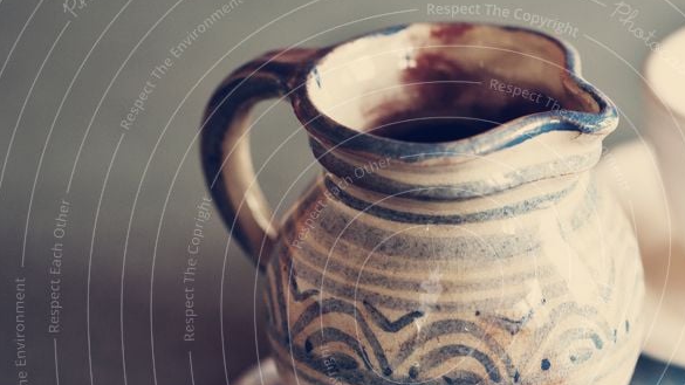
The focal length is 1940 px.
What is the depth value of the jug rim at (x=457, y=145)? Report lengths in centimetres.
43.4 cm
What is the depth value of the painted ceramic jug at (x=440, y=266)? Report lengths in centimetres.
45.1 cm
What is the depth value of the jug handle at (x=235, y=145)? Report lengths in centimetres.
49.8 cm
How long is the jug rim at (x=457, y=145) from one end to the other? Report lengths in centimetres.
7.2 cm
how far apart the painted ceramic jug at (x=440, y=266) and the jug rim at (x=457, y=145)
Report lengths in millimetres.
31 mm
